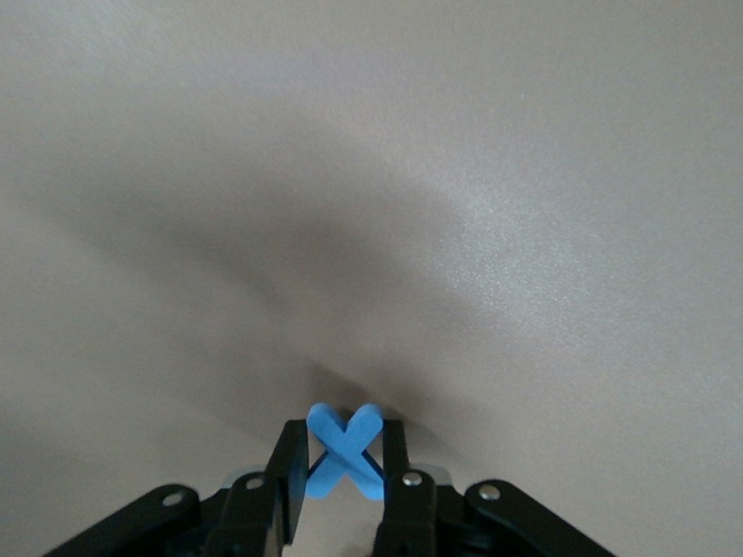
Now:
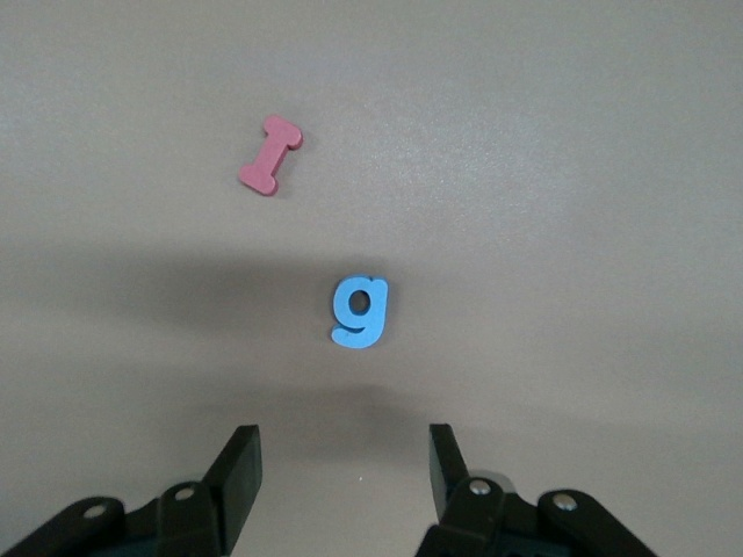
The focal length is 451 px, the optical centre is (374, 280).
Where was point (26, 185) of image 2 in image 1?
[84, 494]
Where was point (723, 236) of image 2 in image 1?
out of view
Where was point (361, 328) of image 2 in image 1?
out of view
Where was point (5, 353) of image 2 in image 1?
out of view
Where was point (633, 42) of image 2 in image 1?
out of view
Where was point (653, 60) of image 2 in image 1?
out of view
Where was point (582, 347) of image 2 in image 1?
out of view
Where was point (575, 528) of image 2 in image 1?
on the gripper
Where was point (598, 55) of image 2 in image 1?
out of view
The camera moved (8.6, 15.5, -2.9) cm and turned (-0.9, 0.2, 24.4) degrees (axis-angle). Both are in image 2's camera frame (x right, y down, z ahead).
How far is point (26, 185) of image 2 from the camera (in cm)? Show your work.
Same point in image 1: (84, 494)
Lens distortion: small
Corrected for the turn = (84, 494) rotated by (0.9, -0.2, -24.4) degrees = (197, 586)
Parallax in y = 586 - 185 = 401 px
Pixels from centre = 586 - 280 = 306 px
Depth = (focal length * move down - pixels from centre * move ahead) / parallax = (451 * 15.5 - 306 * (-2.9)) / 401 = (6990.5 - (-887.4)) / 401 = 7877.9 / 401 = 19.6 cm
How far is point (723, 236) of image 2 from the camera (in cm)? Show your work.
Same point in image 1: out of view, so can't triangulate
Depth ≈ 20.8 cm
